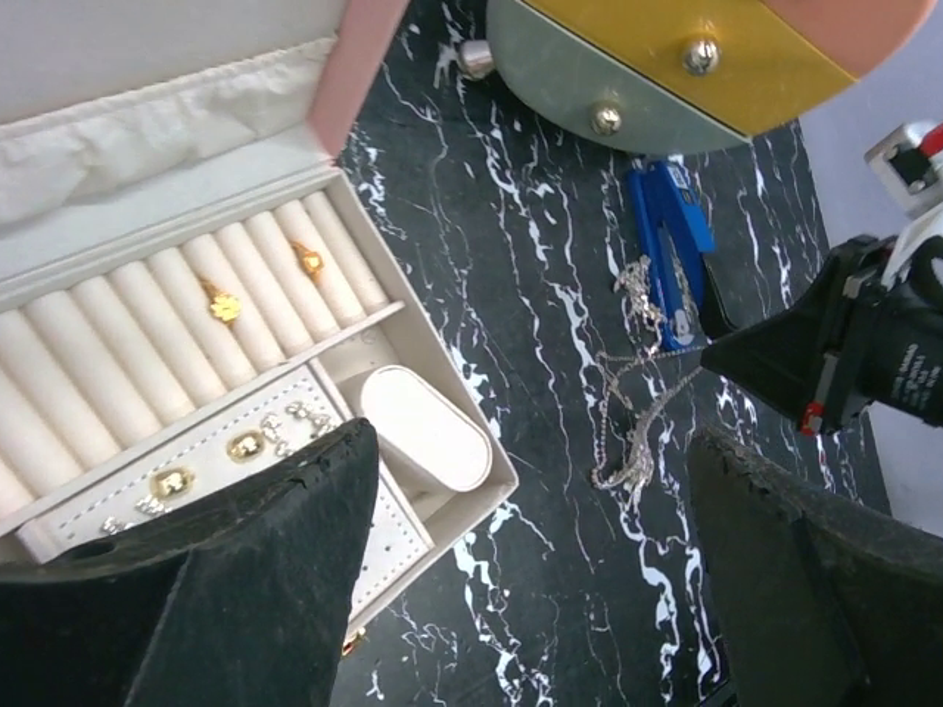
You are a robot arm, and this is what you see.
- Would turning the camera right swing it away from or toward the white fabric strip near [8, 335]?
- Away from.
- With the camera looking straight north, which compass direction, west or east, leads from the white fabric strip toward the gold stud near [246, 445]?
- East.
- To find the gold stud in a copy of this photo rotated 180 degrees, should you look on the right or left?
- Right.
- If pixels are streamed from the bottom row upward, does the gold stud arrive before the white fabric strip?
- Yes.
